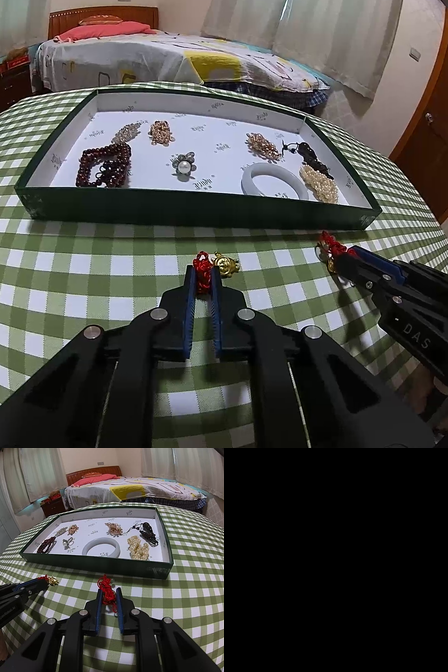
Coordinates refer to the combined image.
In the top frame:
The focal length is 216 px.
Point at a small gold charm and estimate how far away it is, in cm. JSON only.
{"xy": [226, 265], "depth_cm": 13.5}
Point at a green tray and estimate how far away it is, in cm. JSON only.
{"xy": [196, 211], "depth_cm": 14.3}
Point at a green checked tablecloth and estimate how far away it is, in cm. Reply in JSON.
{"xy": [29, 274], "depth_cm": 10.6}
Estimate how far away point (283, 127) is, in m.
0.31
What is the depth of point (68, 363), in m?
0.05
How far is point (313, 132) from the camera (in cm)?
28.3
